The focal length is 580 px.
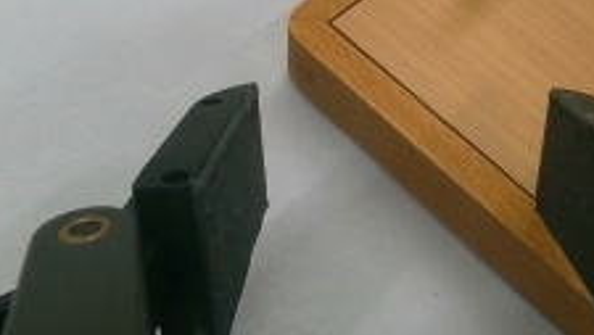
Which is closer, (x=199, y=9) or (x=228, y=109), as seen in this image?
(x=228, y=109)

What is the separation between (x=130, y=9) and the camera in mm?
157

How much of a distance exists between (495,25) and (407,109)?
34 millimetres

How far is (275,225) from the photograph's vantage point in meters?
0.13

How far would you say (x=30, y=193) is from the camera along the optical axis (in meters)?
0.13

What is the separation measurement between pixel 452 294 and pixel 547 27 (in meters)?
0.07

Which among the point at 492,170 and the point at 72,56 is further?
the point at 72,56

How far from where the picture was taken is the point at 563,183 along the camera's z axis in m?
0.09

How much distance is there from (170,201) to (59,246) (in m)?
0.01

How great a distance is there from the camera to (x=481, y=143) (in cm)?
12.1

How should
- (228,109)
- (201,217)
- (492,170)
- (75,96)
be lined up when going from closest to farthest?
1. (201,217)
2. (228,109)
3. (492,170)
4. (75,96)

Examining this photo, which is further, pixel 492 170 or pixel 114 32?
pixel 114 32

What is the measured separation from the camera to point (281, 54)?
0.15 m

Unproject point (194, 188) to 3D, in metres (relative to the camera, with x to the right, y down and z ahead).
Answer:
(-0.013, 0.003, 0.077)

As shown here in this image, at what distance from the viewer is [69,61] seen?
149 millimetres

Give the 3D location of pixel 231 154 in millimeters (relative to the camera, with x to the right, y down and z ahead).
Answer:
(-10, -2, 90)

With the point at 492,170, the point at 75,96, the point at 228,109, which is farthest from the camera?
the point at 75,96

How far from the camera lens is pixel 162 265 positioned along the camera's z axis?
0.08 metres

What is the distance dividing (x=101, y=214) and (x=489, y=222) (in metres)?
0.08

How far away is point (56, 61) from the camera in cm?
14.9

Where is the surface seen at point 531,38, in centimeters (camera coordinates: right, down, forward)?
(5.7, -3.1, 13.2)

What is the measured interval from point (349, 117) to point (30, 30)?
0.09 m

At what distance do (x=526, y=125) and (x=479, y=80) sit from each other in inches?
0.64
